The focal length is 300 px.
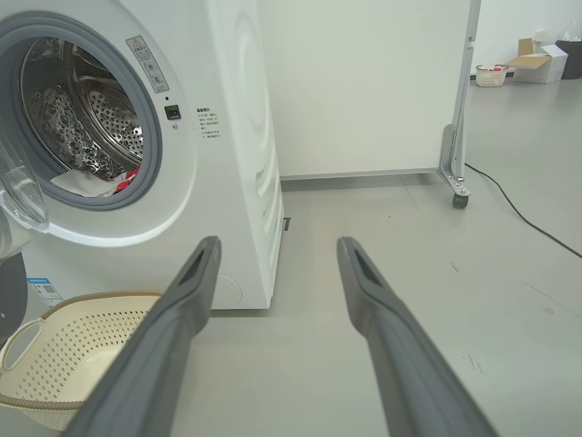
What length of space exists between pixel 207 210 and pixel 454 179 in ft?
2.591

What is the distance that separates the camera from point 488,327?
52.1cm

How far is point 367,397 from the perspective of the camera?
1.506ft

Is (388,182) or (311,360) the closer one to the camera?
(311,360)

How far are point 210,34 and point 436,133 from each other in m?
0.809

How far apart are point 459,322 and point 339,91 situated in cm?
68.2

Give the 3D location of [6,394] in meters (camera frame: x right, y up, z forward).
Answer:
(-0.400, -0.246, 0.357)

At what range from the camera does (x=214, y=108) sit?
42.0 centimetres

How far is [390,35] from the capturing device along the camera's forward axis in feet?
2.703

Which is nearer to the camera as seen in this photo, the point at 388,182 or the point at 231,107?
the point at 231,107

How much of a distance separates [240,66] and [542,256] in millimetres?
695

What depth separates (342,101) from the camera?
3.027 feet

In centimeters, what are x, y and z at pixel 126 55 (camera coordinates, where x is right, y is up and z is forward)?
(-22.5, 22.3, 40.4)

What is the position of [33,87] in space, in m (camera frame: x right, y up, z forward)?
(-0.441, 0.226, 0.485)

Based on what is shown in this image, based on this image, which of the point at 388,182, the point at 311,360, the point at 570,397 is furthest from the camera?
the point at 388,182

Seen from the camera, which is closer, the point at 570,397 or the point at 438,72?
the point at 570,397

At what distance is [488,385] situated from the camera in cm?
43.5

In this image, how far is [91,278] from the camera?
598mm

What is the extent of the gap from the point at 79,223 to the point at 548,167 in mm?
1254

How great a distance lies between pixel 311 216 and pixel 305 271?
0.930 ft

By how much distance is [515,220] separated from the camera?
766mm

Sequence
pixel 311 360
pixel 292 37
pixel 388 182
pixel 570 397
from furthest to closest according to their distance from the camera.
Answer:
pixel 388 182, pixel 292 37, pixel 311 360, pixel 570 397

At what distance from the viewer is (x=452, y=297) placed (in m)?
0.601
